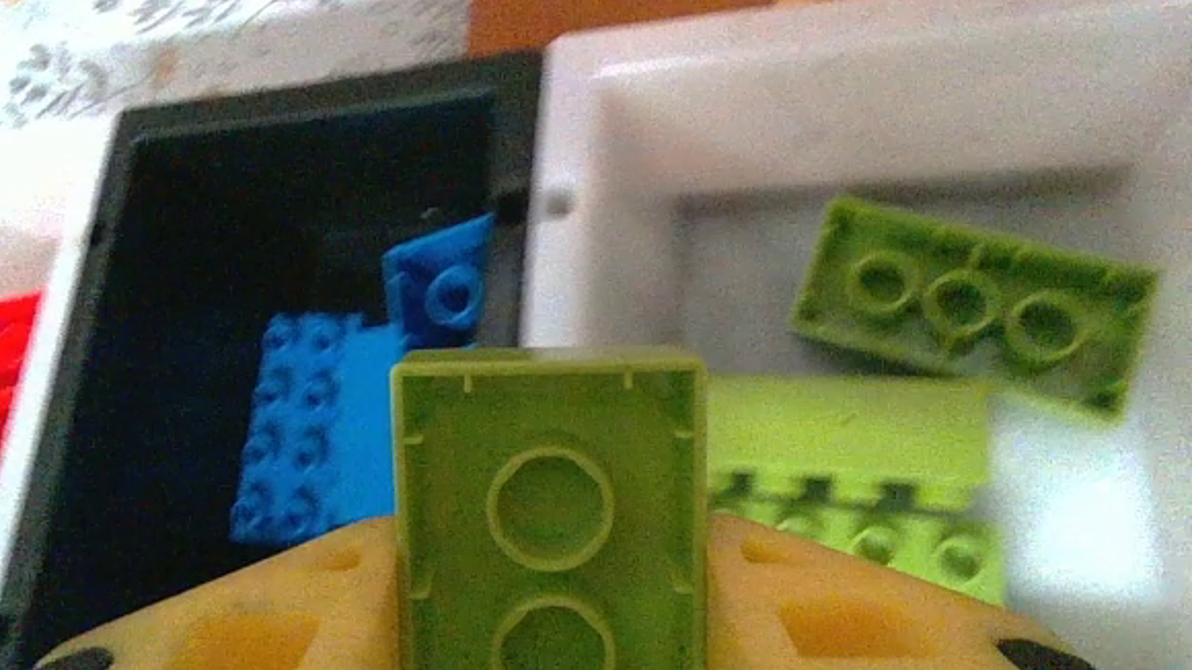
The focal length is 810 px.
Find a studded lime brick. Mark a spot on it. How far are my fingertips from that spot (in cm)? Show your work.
Where the fingertips would meet: pixel (550, 557), depth ≈ 9.3 cm
Studded lime brick: pixel (549, 551), depth ≈ 8.0 cm
Ahead = object depth - fingertip depth = 8.0 - 9.3 = -1.3 cm
Right of the fingertips ≈ 0.0 cm
Down from the fingertips ≈ -0.6 cm
Distance = sqrt(ahead^2 + right^2 + down^2) = sqrt((-1.3)^2 + 0.0^2 + (-0.6)^2) = 1.4 cm
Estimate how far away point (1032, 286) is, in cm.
16.4
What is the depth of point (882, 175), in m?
0.181
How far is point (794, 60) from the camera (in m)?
0.141
